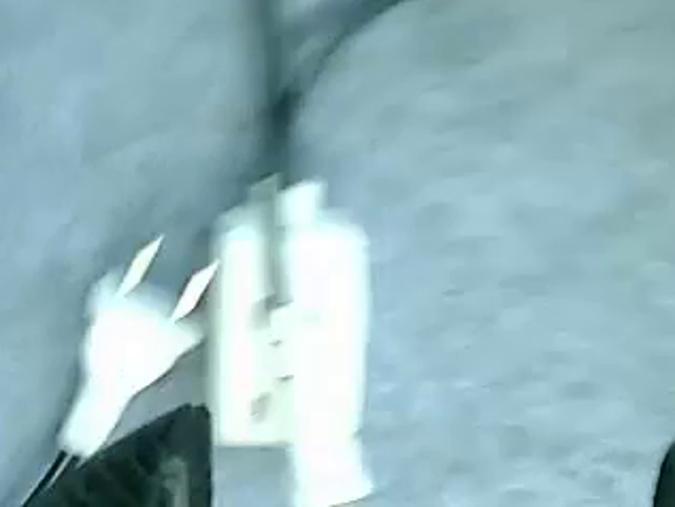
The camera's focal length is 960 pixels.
I want to know how far the point at (62, 58) is from the camera.

Estimated at 19.4 cm.

I want to know how far the point at (269, 171) is from the camera.

Estimated at 20.9 cm.

I want to know how far the point at (260, 167) is from the camera.

Estimated at 20.8 cm.

I want to know how far the point at (73, 277) is from the camera.

Estimated at 21.0 cm.

I want to know how far the point at (360, 252) is from the camera.

Estimated at 21.9 cm.

I want to know how far the point at (269, 318) is from the camera.

Estimated at 20.3 cm.

Give me the range from the camera to the point at (328, 69).

It's roughly 20.4 cm from the lens.

Please give distance of the point at (260, 167) from the point at (328, 69).

approx 2.6 cm

